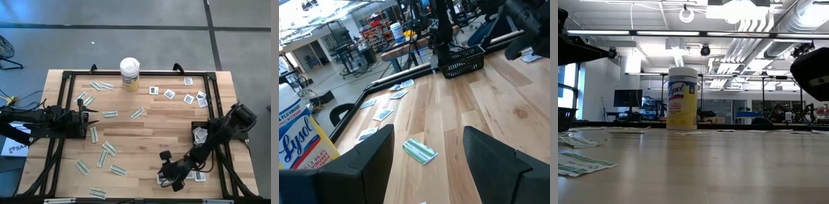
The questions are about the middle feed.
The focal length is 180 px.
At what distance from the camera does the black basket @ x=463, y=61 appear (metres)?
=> 0.630 metres
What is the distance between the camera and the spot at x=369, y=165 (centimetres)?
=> 6.2 centimetres
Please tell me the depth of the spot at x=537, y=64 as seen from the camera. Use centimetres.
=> 51.5 centimetres
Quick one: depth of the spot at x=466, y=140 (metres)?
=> 0.103 metres
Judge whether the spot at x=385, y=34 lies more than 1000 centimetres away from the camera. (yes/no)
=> No
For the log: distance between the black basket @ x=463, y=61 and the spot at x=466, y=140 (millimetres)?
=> 568 millimetres
